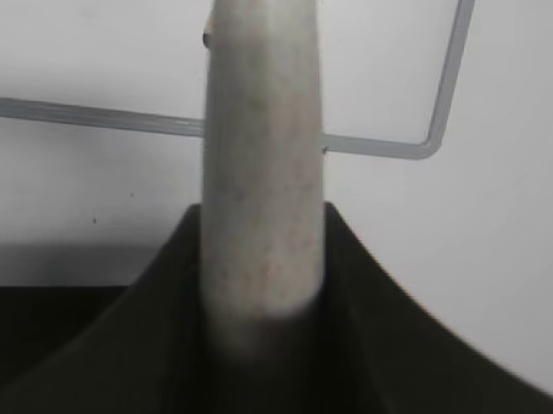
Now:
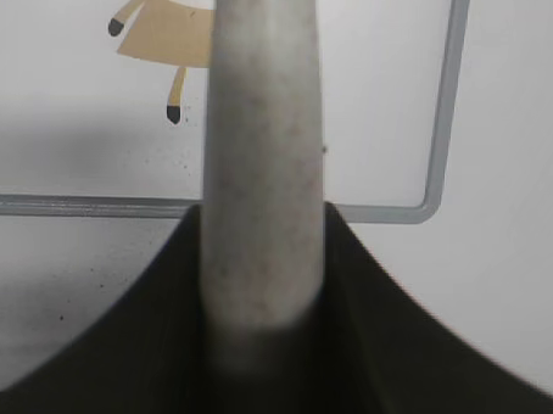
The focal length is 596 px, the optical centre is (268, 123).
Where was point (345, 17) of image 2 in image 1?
out of view
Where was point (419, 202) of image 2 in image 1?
[422, 140]
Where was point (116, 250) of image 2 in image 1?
[149, 163]
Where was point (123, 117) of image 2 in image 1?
[164, 39]
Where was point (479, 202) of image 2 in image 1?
[479, 142]
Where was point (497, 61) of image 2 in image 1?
[506, 12]
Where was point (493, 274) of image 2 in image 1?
[487, 209]
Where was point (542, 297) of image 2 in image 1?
[529, 233]
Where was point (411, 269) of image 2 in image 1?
[412, 200]
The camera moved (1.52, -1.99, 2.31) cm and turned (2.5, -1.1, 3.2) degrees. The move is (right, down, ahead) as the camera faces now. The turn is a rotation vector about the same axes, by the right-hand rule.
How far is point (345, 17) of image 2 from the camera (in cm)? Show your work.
In image 1: out of view, so can't triangulate
Depth ≈ 24.2 cm
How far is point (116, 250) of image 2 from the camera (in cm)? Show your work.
In image 1: (149, 163)
Lens distortion: small
Without the rotation = (149, 163) rotated by (-2.5, 1.1, -3.2) degrees = (164, 195)
Shift in y = 195 - 250 = -55 px
Pixels from centre = 195 - 123 = 72 px
Depth = (focal length * move down - pixels from centre * move ahead) / shift = (596 * (-1.99) - 72 * 2.31) / (-55) = (-1186.04 - 166.32) / (-55) = -1352.36 / (-55) = 24.6 cm
